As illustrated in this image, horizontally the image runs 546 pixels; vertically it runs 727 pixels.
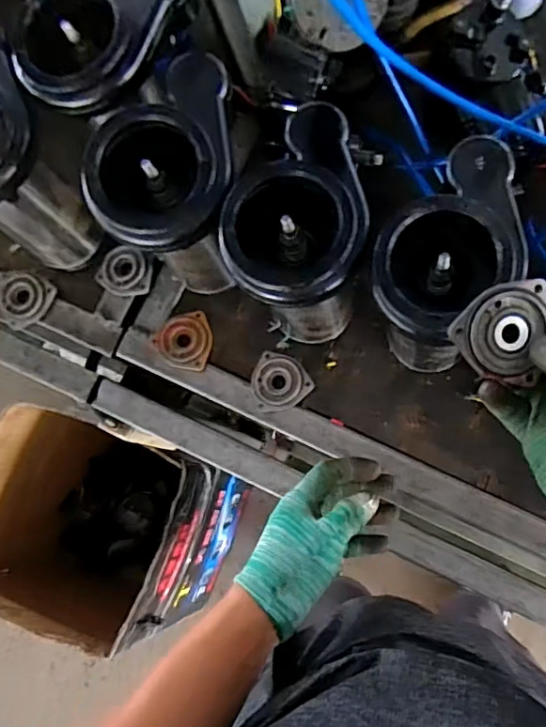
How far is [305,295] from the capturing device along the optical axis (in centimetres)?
47.4

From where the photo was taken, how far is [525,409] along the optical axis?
371 mm

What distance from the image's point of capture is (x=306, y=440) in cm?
61.2

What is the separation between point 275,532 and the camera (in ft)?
1.352

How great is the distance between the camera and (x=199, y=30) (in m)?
0.666

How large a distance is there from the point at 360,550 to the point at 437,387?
0.213m

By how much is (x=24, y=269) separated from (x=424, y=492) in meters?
0.539

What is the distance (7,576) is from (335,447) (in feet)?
2.939

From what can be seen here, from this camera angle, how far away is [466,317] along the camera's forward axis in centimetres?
35.4

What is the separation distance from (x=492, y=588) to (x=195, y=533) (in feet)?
2.279

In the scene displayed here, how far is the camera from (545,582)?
498 mm

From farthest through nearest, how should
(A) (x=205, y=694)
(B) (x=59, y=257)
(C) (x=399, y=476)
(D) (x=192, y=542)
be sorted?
(D) (x=192, y=542) → (B) (x=59, y=257) → (C) (x=399, y=476) → (A) (x=205, y=694)

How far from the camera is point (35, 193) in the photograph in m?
0.630

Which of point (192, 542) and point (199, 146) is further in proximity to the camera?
point (192, 542)

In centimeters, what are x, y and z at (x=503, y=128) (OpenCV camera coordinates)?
(22.2, -21.9, 54.7)

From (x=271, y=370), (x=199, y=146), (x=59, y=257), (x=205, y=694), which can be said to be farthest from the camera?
(x=59, y=257)

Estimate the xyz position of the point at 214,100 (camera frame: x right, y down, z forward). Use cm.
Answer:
(-4.4, -21.8, 53.4)

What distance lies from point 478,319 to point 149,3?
416 millimetres

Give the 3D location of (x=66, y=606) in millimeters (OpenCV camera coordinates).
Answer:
(-451, 544, 1237)

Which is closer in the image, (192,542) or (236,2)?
(236,2)

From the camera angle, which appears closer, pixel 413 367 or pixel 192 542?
pixel 413 367

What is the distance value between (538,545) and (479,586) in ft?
0.239

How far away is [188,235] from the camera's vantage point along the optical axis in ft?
1.710
